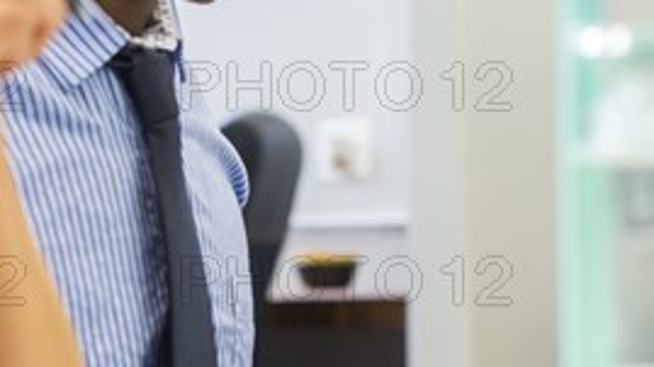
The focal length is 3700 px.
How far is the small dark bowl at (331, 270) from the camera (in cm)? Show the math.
Endpoints: (296, 265), (358, 265)
Real size: about 8.9 cm
Size in the image = 358 - 296 = 62 px
Distance = focal length * real size / size in the image = 3700 * 8.9 / 62 = 531.1 cm
